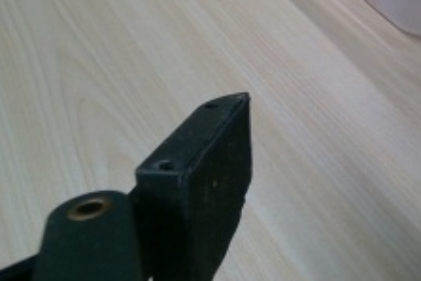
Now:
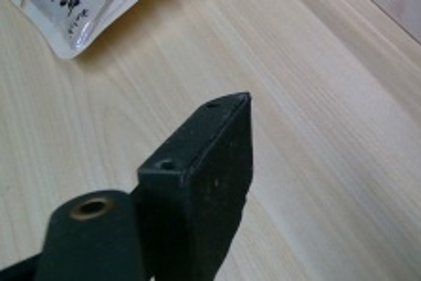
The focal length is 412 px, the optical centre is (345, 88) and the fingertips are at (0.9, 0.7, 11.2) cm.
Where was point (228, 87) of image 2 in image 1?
[204, 75]
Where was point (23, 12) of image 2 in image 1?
out of view
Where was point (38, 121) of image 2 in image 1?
[11, 115]
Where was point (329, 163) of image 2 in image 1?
[307, 147]
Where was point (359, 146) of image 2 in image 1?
[336, 128]
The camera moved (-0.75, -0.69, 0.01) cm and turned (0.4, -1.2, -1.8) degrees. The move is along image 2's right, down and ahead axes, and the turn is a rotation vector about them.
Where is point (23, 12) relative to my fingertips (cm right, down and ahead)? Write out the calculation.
Same point in image 1: out of view, so can't triangulate
Estimated depth ≈ 25.4 cm
Right of the camera ≈ -20.1 cm
Down from the camera ≈ -4.8 cm
From the fingertips = (right, down, depth) − fingertips = (-20.1, -4.8, 25.4) − (0.9, 0.7, 11.2) = (-21.0, -5.5, 14.2) cm
Between the fingers? no
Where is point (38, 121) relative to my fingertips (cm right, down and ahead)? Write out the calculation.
Same point in image 1: (11, 115)
Lens distortion: small
Without the rotation = (11, 115) rotated by (-0.4, 1.2, 1.8) degrees = (24, 107)
Shift in x = 24 − 38 = -14 px
Pixels from centre = 24 − 345 = -321 px
Depth = (focal length × move right − pixels from centre × move ahead) / shift = (412 × (-0.75) − (-321) × 0.01) / (-14) = (-309 − (-3.21)) / (-14) = -305.79 / (-14) = 21.8 cm
Right of the camera ≈ -16.4 cm
Down from the camera ≈ 1.8 cm
From the fingertips = (right, down, depth) − fingertips = (-16.4, 1.8, 21.8) − (0.9, 0.7, 11.2) = (-17.3, 1.1, 10.6) cm
Between the fingers? no
